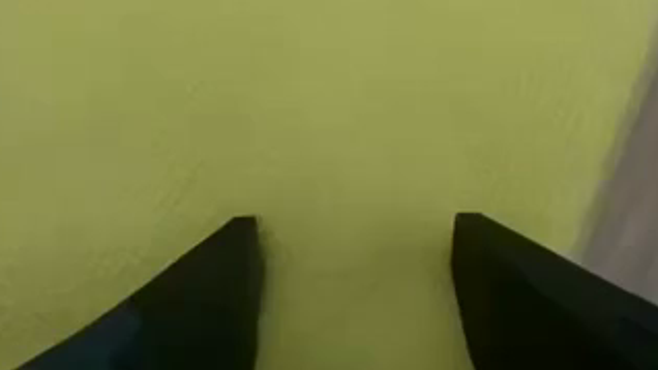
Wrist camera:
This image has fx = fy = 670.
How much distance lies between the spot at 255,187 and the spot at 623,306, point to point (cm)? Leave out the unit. 6.2
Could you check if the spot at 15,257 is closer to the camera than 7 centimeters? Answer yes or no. No
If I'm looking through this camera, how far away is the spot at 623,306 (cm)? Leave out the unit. 7.5
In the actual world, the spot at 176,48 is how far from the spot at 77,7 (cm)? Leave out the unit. 2.0
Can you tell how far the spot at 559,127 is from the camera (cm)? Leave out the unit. 13.2
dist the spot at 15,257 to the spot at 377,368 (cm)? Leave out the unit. 6.1
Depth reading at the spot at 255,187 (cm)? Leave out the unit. 11.7
